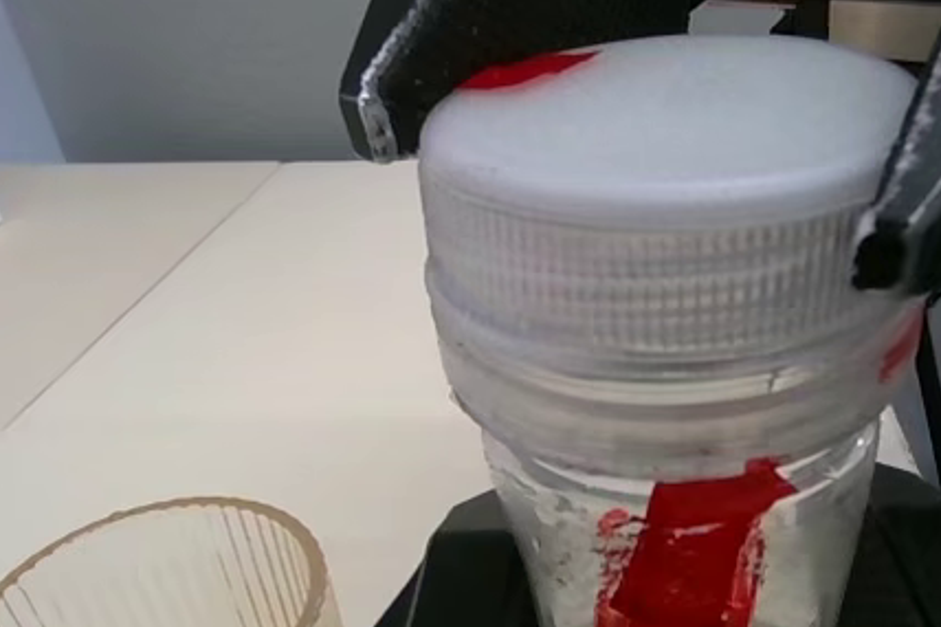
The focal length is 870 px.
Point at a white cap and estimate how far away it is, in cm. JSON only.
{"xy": [645, 203], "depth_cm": 5.1}
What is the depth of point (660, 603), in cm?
6.4
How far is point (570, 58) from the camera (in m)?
0.06
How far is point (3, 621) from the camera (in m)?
0.17
